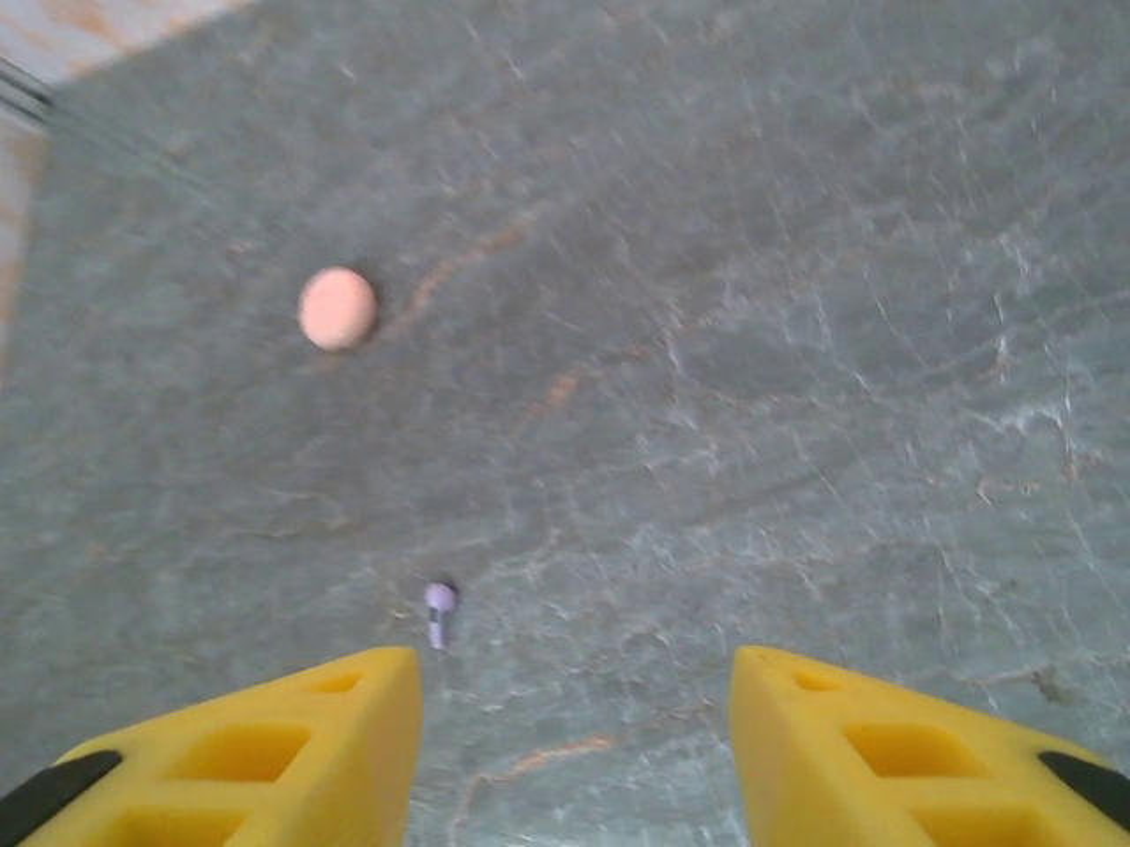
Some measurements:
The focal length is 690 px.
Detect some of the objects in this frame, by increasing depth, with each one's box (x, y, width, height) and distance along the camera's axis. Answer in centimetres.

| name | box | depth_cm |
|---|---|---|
| small purple pin | [426, 582, 33, 67] | 35.1 |
| pink round object | [298, 268, 80, 83] | 40.8 |

